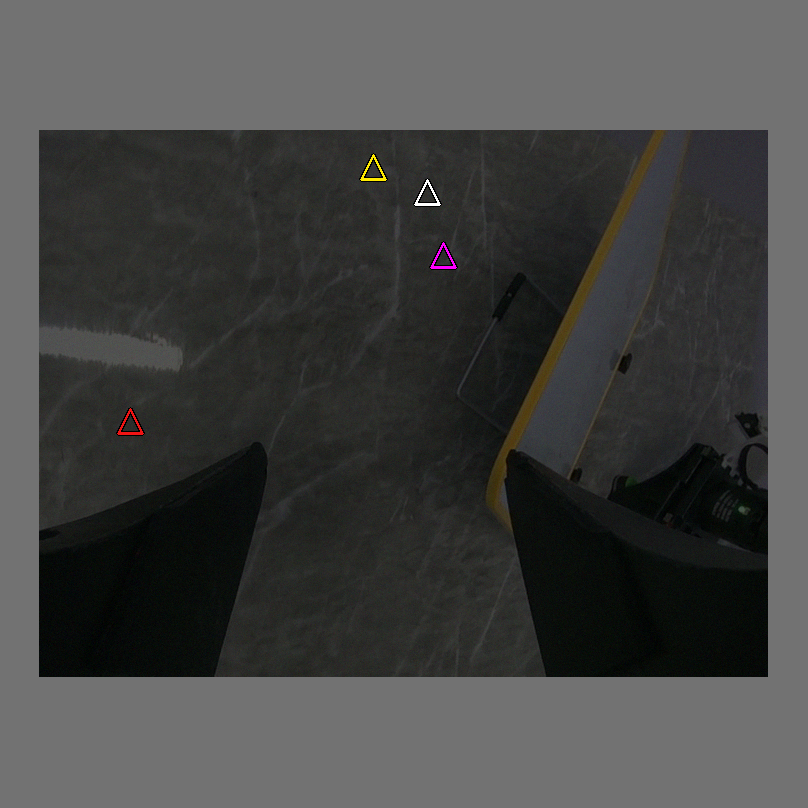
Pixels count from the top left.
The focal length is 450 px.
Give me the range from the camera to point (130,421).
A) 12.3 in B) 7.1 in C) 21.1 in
A
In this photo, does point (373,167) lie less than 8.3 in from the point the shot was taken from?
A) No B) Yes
A
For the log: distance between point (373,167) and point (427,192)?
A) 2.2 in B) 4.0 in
A
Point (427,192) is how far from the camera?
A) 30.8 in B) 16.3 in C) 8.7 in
B
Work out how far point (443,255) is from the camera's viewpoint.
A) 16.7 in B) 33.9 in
A
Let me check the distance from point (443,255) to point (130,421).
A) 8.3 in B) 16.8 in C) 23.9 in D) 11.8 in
D
